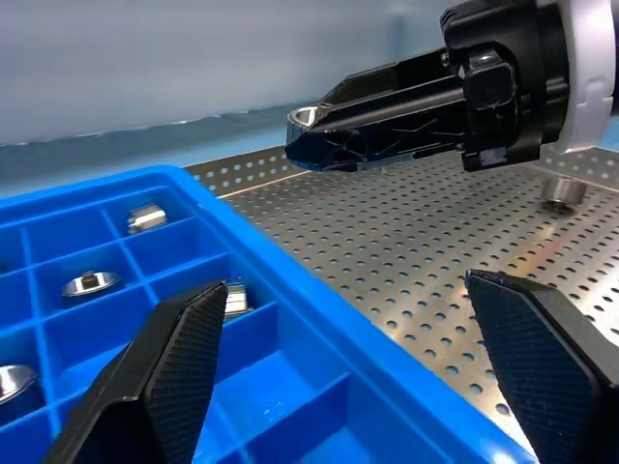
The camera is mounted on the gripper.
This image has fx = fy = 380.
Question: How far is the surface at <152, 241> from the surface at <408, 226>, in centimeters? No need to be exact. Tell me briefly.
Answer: From the surface at <152, 241> to the surface at <408, 226> it is 22 centimeters.

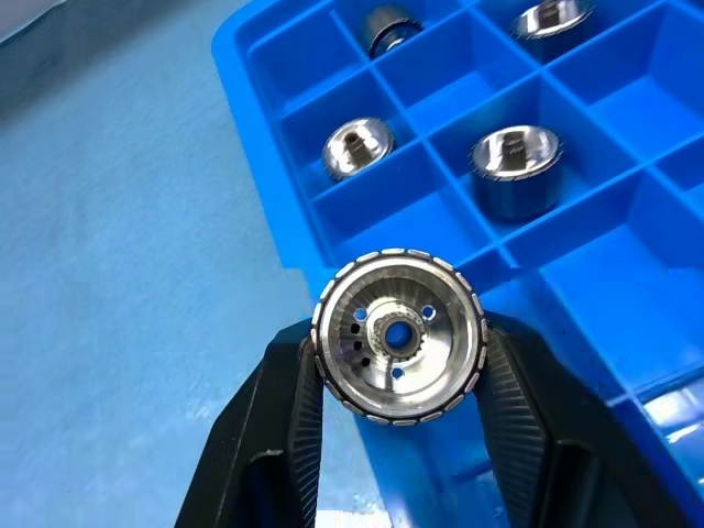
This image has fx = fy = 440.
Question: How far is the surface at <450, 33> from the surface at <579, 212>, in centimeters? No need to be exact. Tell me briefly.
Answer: From the surface at <450, 33> to the surface at <579, 212> it is 11 centimeters.

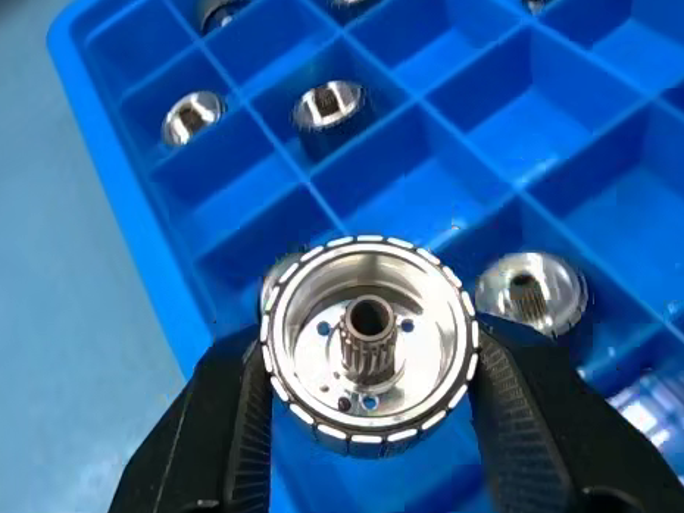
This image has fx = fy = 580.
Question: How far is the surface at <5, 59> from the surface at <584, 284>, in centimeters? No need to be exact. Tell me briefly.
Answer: From the surface at <5, 59> to the surface at <584, 284> it is 39 centimeters.

